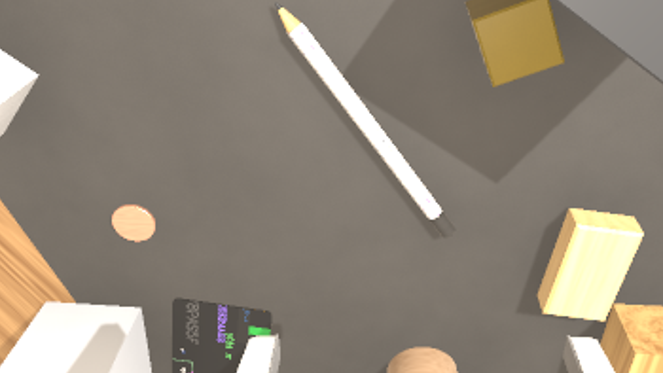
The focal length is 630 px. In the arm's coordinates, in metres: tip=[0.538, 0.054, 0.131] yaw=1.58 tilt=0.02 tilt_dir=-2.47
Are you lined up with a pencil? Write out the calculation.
Pencil: pixel (364, 122)
Spot straight below the gripper: (408, 113)
Offset right in the image ≈ -0.019 m
Offset up in the image ≈ -0.001 m
Image right, in the arm's axes = (cos(yaw), sin(yaw)) = (cos(1.58), sin(1.58)) = (-0.009, 1.000)
Image up, in the arm's axes = (-sin(yaw), cos(yaw)) = (-1.000, -0.009)
Move = offset right × image right + offset up × image up = -0.019 × (-0.009, 1.000) + (-0.001) × (-1.000, -0.009) = (0.001, -0.019) m
New position = tip + move = (0.538, 0.054) + (0.001, -0.019) = (0.539, 0.035) m
Length of the move = √(0.001² + (-0.019)²) = 0.019 m
Lined up (within 0.02 m)? 0.019 < 0.02, so yes
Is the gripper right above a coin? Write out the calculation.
Coin: pixel (133, 222)
Spot straight below the gripper: (408, 113)
Offset right in the image ≈ -0.136 m
Offset up in the image ≈ -0.059 m
Image right, in the arm's axes = (cos(yaw), sin(yaw)) = (cos(1.58), sin(1.58)) = (-0.009, 1.000)
Image up, in the arm's axes = (-sin(yaw), cos(yaw)) = (-1.000, -0.009)
Move = offset right × image right + offset up × image up = -0.136 × (-0.009, 1.000) + (-0.059) × (-1.000, -0.009) = (0.060, -0.135) m
New position = tip + move = (0.538, 0.054) + (0.060, -0.135) = (0.598, -0.081) m
Length of the move = √(0.060² + (-0.135)²) = 0.148 m
Lined up (within 0.02 m)? 0.148 ≥ 0.02, so no
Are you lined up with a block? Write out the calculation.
Block: pixel (516, 31)
Spot straight below the gripper: (408, 113)
Offset right in the image ≈ 0.038 m
Offset up in the image ≈ 0.046 m
Image right, in the arm's axes = (cos(yaw), sin(yaw)) = (cos(1.58), sin(1.58)) = (-0.009, 1.000)
Image up, in the arm's axes = (-sin(yaw), cos(yaw)) = (-1.000, -0.009)
Move = offset right × image right + offset up × image up = 0.038 × (-0.009, 1.000) + 0.046 × (-1.000, -0.009) = (-0.046, 0.038) m
New position = tip + move = (0.538, 0.054) + (-0.046, 0.038) = (0.492, 0.092) m
Length of the move = √((-0.046)² + 0.038²) = 0.060 m
Lined up (within 0.02 m)? 0.060 ≥ 0.02, so no
